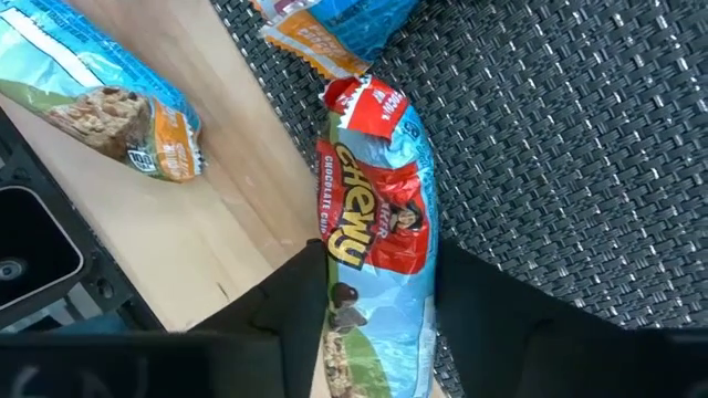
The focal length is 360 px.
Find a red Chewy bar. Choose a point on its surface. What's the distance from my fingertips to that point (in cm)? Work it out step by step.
Where the fingertips would meet: at (387, 259), depth: about 10.9 cm
Red Chewy bar: at (373, 237), depth: about 8.7 cm
Forward = object depth - fingertip depth = 8.7 - 10.9 = -2.2 cm
Right of the fingertips: about -0.6 cm
Down from the fingertips: about -0.9 cm
Straight-line distance = sqrt(forward^2 + right^2 + down^2) = sqrt((-2.2)^2 + (-0.6)^2 + (-0.9)^2) = 2.5 cm
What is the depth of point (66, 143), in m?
0.148
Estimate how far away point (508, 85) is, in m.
0.092
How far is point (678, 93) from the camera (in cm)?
8.1
